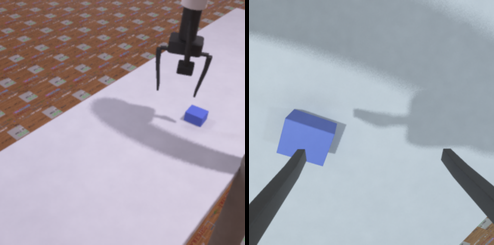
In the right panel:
1. Give me the depth of the spot at (425, 0). Report lengths in inches.
7.4 inches
2. I want to know how far the block located at (306, 136) is from the camera. Report lengths in inches.
7.7 inches
3. Could you estimate how far the spot at (444, 201) is from the camera in inches?
11.6 inches
